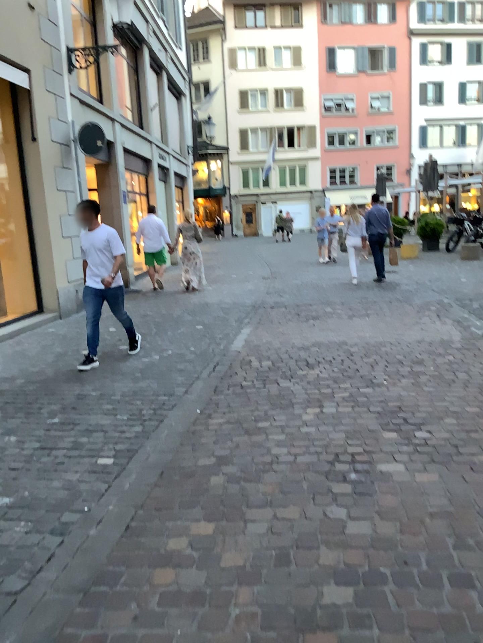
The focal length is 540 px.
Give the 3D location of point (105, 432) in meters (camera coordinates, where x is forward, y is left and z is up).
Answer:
(3.60, 0.91, -0.79)

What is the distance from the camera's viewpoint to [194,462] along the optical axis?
3.09 metres

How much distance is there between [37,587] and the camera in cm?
207

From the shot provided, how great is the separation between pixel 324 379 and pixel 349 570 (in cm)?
244

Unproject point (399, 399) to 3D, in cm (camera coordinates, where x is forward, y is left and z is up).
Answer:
(382, -113, -61)

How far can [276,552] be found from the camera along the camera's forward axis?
7.00 ft

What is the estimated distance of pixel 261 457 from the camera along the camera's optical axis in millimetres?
3041

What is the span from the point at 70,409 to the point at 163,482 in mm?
1483

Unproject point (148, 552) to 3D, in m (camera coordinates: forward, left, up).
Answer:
(2.22, 0.38, -0.99)

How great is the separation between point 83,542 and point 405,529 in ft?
4.52

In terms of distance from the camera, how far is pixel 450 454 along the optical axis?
9.48 feet

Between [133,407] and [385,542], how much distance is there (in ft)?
7.83

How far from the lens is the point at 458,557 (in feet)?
6.68

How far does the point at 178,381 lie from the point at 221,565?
2.62 m

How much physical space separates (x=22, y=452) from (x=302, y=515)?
74.1 inches

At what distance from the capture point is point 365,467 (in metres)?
2.80

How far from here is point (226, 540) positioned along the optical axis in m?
2.26

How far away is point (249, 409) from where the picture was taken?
12.6ft
